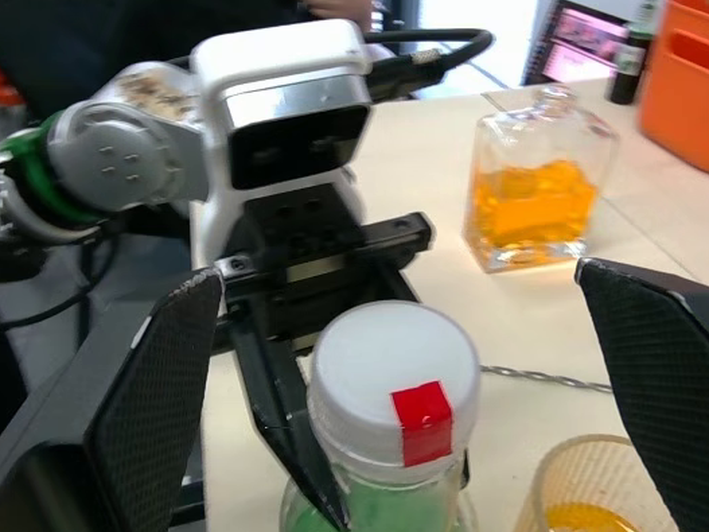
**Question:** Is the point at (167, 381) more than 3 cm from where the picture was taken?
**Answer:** yes

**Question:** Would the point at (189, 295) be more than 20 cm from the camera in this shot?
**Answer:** no

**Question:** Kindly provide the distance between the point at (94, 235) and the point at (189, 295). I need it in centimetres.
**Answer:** approx 25.5 cm

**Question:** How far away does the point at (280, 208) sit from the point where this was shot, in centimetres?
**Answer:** Roughly 18.0 cm from the viewpoint.

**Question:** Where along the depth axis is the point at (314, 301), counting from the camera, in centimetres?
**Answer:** Approximately 18.1 cm.

